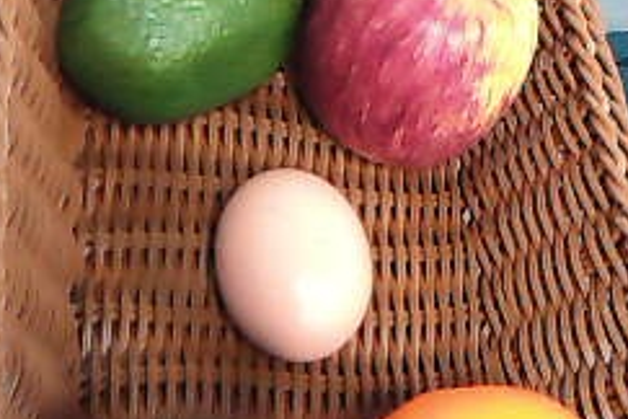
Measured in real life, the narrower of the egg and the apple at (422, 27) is the egg.
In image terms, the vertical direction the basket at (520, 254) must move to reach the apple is up.
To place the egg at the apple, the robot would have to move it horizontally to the right in the image.
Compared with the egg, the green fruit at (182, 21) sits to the left in the photo.
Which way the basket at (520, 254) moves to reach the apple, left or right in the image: left.
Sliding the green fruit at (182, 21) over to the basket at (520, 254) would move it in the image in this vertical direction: down.
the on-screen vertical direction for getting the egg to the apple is up
